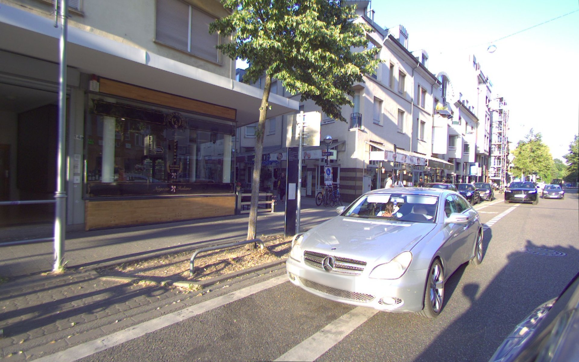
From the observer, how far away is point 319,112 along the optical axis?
6.65 metres

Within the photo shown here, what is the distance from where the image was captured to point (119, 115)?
760 cm

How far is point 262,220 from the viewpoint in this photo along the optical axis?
9.90 m

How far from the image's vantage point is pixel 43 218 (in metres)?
7.54

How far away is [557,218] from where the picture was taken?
1209 centimetres

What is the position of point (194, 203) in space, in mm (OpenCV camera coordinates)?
(-2855, 772, 9321)

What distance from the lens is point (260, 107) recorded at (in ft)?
20.5

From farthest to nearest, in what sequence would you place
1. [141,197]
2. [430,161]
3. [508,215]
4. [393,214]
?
[430,161]
[508,215]
[141,197]
[393,214]

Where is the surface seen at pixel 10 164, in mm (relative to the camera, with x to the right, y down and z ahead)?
(-9659, -445, 10489)

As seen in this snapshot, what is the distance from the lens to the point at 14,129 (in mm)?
10369

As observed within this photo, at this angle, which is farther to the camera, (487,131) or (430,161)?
(487,131)

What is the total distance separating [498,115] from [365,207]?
6238cm

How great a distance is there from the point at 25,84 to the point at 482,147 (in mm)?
52215

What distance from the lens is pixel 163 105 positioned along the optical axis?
27.8 ft

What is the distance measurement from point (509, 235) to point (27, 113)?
16.0 metres

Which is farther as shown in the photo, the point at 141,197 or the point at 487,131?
the point at 487,131

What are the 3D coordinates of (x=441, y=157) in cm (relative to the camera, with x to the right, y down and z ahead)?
(1541, -191, 2951)

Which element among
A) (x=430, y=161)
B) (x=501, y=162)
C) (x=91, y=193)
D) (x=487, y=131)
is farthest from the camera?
(x=501, y=162)

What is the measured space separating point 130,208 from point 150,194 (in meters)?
0.62

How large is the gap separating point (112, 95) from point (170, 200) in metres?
3.06

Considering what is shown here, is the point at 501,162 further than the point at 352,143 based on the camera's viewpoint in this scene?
Yes

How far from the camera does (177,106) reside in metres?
8.88

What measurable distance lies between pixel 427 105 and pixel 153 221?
25.5m
